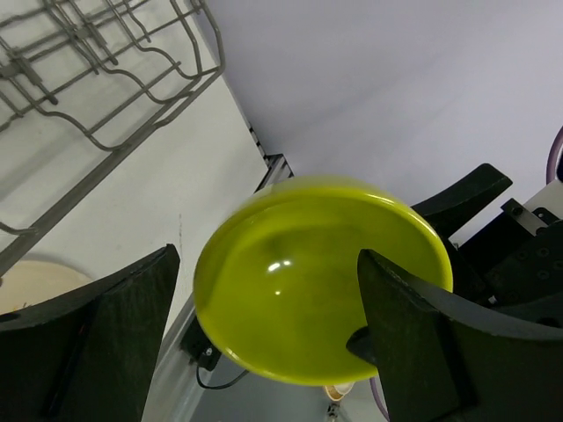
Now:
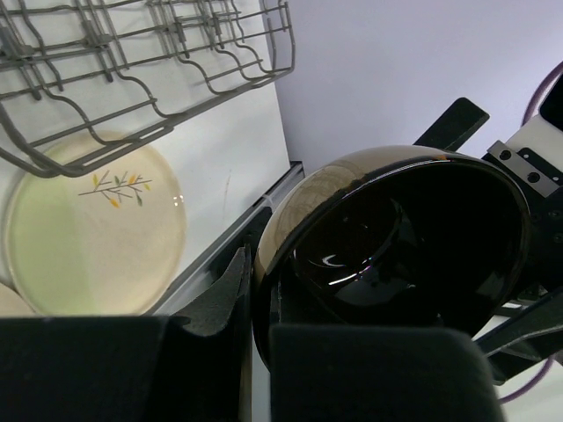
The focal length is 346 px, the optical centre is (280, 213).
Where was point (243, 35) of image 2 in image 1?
[146, 32]
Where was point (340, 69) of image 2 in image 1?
[300, 35]
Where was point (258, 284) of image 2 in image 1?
on the gripper
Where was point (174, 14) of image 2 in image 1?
[6, 46]
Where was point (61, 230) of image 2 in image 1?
out of view
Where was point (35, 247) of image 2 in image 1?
out of view
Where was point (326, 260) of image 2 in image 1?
out of view
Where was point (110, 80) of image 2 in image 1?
out of view
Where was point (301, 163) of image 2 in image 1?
[282, 157]
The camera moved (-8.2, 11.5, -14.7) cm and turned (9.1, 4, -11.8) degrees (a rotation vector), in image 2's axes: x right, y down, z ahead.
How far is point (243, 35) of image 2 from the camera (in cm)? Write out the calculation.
Same point in image 1: (146, 32)
Lens distortion: small
Corrected for the turn = (146, 32) rotated by (-9.1, -4, 11.8) degrees = (161, 69)
Shift in x = 161 - 243 = -82 px
Pixels from centre = 161 - 280 = -119 px
Depth = (focal length · move right - pixels from centre · move ahead) / shift = (346 · (-8.2) - (-119) · (-14.7)) / (-82) = (-2837.2 - 1749.3) / (-82) = -4586.5 / (-82) = 55.9 cm
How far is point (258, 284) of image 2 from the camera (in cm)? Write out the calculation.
Same point in image 1: it moves with the camera, so can't triangulate
Depth by eye ≈ 10.6 cm
